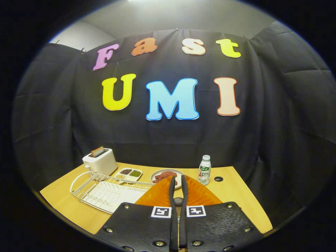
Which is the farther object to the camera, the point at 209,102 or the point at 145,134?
the point at 145,134

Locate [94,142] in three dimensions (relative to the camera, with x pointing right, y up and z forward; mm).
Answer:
(-649, -157, 852)

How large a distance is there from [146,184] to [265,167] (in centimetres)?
82.8

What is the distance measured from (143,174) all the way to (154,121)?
1.318ft

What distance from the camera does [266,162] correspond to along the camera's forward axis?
22.22 inches

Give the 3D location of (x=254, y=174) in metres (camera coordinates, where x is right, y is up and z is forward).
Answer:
(0.706, -0.456, 0.669)

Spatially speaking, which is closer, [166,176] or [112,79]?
[166,176]

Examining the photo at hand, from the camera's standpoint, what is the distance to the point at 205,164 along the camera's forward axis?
0.487 m

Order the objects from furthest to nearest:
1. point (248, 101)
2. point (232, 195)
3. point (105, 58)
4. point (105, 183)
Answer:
point (105, 58), point (248, 101), point (105, 183), point (232, 195)

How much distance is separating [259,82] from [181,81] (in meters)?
0.592

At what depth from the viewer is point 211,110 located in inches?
26.93

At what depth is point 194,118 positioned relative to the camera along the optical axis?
2.313 feet

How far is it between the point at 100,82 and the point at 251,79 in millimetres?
1180

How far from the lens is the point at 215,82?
0.660m

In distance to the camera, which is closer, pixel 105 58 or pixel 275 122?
pixel 275 122

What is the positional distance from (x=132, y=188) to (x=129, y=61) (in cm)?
98.0

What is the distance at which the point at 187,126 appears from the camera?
0.721 metres

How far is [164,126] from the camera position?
0.746 metres

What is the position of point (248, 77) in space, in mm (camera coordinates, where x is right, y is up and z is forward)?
(570, 414, 610)

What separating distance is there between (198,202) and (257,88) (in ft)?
2.966

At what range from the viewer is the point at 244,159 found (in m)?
0.705

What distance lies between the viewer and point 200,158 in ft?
2.400

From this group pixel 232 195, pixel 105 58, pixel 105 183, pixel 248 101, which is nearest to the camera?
pixel 232 195
